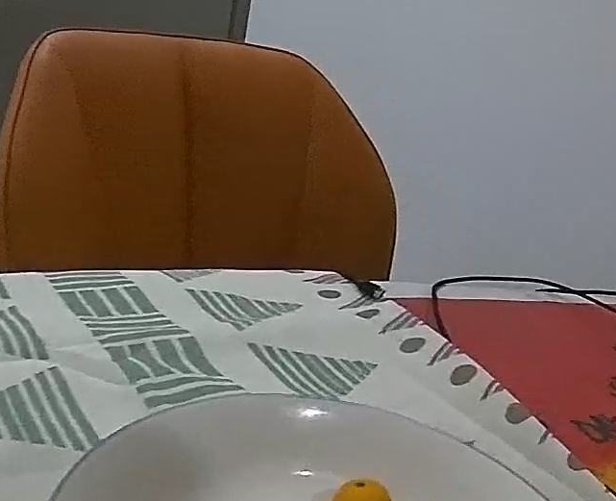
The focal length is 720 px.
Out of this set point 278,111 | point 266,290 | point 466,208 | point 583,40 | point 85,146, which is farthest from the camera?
point 466,208

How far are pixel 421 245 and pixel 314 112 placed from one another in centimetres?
49.6

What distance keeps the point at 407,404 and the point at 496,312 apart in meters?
0.238

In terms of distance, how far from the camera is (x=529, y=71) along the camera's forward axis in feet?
3.453

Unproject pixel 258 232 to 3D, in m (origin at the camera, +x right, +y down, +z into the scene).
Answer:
(-0.057, -0.021, 0.829)

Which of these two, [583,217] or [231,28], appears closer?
[583,217]

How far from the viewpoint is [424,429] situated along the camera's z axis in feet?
0.989

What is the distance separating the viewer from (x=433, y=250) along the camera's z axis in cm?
124.9

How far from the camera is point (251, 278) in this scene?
0.525 m

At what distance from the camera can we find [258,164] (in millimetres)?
821

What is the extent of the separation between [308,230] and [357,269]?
73 mm

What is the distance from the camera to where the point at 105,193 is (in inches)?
27.13

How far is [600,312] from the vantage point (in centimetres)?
69.0

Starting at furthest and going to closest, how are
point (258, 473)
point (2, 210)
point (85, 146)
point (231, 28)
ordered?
point (231, 28)
point (85, 146)
point (2, 210)
point (258, 473)

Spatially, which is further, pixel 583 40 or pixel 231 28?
pixel 231 28

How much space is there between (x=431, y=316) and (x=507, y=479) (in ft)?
0.912

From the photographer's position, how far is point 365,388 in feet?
1.329

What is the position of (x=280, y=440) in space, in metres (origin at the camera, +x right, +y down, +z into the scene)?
(-0.011, 0.077, 0.284)

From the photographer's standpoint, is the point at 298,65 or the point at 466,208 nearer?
the point at 298,65

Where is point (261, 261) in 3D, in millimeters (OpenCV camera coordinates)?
(-53, 12, 830)

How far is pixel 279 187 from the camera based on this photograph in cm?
83.4

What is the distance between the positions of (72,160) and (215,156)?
194 millimetres

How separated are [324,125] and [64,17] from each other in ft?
3.118
